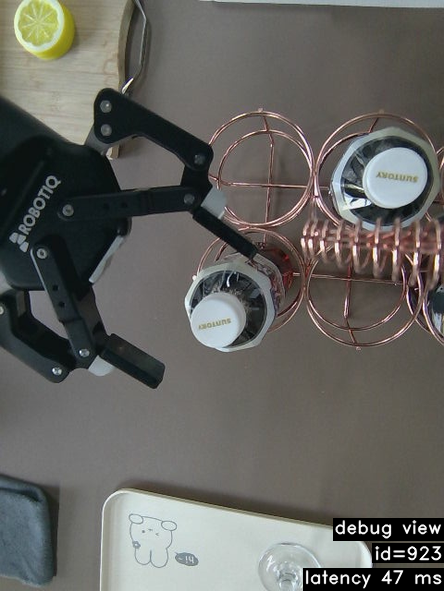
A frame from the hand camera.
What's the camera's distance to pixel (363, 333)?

Estimated at 44.2 cm.

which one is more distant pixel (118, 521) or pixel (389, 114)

Pixel (118, 521) is farther.

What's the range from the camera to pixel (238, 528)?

Estimated at 48.9 cm.

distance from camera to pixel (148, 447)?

Roughly 50.5 cm from the viewpoint.

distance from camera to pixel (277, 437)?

I'd say 47.1 cm.

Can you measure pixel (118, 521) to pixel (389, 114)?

Around 54.2 cm.

